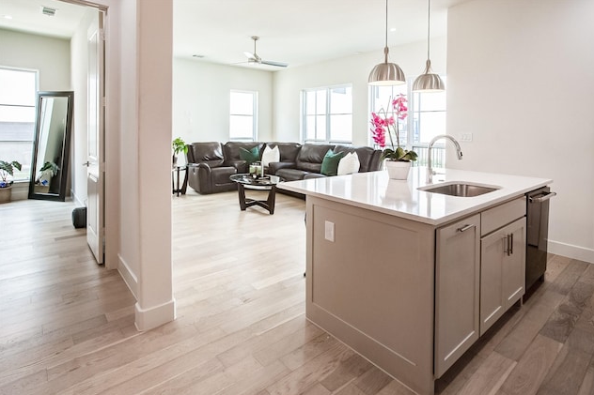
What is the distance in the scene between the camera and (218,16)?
5.01m

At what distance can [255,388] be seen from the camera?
1.77m

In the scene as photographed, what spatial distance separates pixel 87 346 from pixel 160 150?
1214mm

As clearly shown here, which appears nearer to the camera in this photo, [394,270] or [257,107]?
[394,270]

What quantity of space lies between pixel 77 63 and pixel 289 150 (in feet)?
13.9

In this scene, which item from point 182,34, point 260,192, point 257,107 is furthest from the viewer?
point 257,107

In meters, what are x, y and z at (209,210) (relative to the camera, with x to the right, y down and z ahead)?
(-1.39, 0.21, 5.77)

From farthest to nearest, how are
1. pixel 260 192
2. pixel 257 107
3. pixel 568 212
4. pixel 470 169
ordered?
pixel 257 107 > pixel 260 192 > pixel 470 169 > pixel 568 212

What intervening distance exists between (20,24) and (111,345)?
599 centimetres

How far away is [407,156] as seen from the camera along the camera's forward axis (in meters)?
2.60

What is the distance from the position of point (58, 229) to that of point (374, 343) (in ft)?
14.0

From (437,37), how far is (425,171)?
141 inches

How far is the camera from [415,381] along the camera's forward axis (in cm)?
174

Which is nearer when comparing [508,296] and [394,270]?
[394,270]

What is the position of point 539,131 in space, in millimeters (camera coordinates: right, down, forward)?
(2490, -677, 3747)

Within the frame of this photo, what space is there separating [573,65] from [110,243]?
4.63 meters

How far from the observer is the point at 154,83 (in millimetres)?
2198

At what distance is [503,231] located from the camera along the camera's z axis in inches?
85.0

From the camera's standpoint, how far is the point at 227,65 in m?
8.66

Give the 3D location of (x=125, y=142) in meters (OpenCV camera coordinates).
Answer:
(-1.33, -0.43, 2.83)

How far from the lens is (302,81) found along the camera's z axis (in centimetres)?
869

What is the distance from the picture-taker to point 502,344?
2155 millimetres
